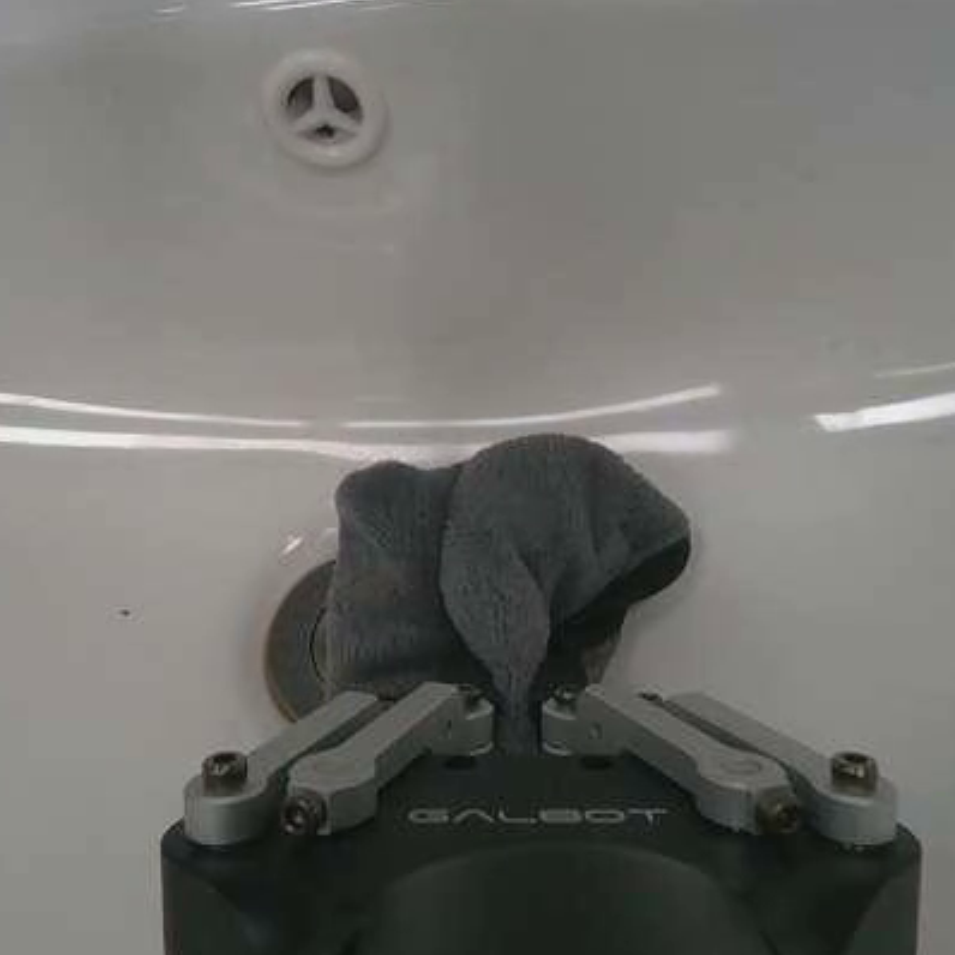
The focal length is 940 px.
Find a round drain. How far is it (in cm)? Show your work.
Pixel: (322, 109)
Endpoints: (265, 109), (382, 109)
Apparent size = 382 - 265 = 117 px
Real size: about 2.8 cm
Distance = focal length * real size / apparent size = 940 * 2.8 / 117 = 22.5 cm
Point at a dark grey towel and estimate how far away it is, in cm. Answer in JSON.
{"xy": [488, 572], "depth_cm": 18.6}
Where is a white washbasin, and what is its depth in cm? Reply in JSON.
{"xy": [814, 188], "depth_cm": 21.7}
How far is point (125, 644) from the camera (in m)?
0.256
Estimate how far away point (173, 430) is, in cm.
27.6
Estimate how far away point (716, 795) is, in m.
0.118
